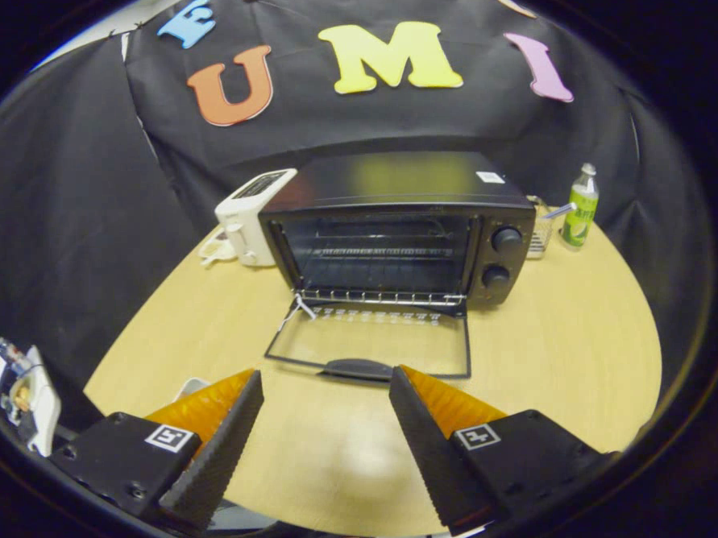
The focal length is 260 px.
Does the point at (x=174, y=310) appear closer to the camera than the point at (x=458, y=346) in this picture? Reply YES or NO.
NO
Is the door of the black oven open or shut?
Open
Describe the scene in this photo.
A black countertop oven sits on a light wood table, with a white toaster beside it and a few other items around. Behind the table is a black cloth backdrop with large colourful letters on it. Two gripper fingers with orange parts and black-and-white markers reach in from the bottom of the view.
What depth does the camera see the white pop-up toaster located at (x=246, y=217) at? Use mm.
about 426 mm
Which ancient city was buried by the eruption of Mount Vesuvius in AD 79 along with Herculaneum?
The Roman city of Pompeii was buried by that eruption.
What is the direct line distance between the point at (x=371, y=80) and the white pop-up toaster located at (x=246, y=217)? Use mm.
about 548 mm
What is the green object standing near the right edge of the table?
A bottle
